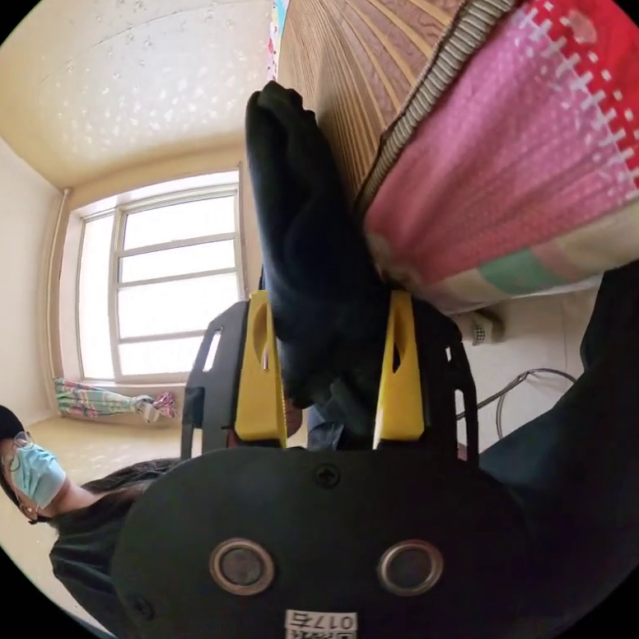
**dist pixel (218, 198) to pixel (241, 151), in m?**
approx. 0.51 meters

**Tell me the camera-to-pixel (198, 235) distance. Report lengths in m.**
approx. 1.93 meters

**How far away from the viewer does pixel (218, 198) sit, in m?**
approx. 1.95 meters

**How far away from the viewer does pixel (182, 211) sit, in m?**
approx. 1.92 meters

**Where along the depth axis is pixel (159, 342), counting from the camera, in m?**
approx. 1.85 meters

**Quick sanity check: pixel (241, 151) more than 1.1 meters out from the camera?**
yes

